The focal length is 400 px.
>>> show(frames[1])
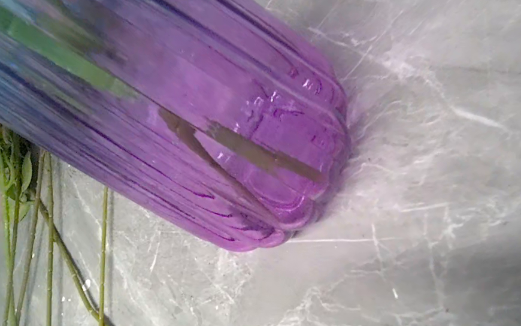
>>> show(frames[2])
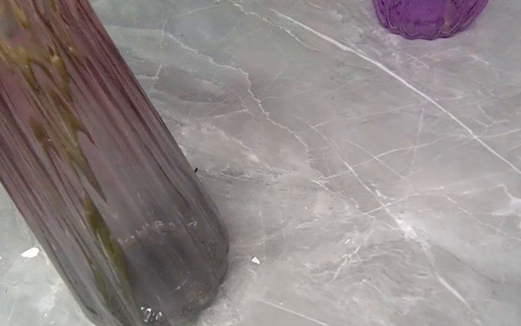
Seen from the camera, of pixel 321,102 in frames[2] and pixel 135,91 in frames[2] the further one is pixel 321,102 in frames[2].
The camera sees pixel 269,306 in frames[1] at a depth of 20.3 cm.
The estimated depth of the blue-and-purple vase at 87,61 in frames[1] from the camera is 12.6 cm.
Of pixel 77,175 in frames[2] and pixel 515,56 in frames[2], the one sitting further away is pixel 515,56 in frames[2].
